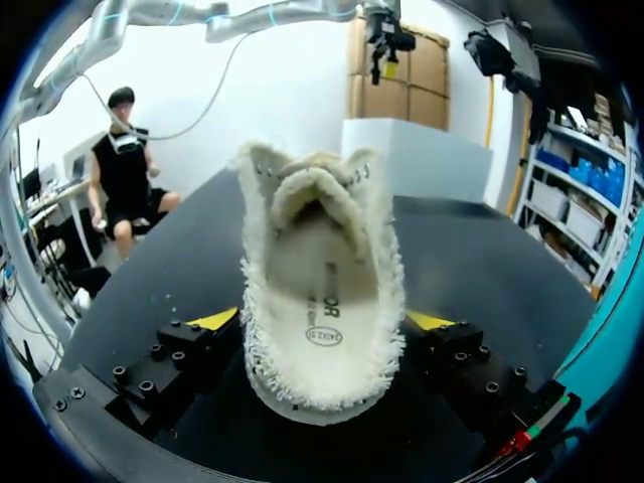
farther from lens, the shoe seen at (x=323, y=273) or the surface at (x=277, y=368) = The shoe seen at (x=323, y=273).
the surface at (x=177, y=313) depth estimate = 120 mm.
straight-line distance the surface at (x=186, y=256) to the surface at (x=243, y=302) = 92 mm.
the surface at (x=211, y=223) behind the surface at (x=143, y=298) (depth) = 118 mm.
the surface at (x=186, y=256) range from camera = 180 mm.
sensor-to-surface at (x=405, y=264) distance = 195 mm.
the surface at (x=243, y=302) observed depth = 139 mm.
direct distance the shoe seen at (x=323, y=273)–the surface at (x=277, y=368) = 75 mm.
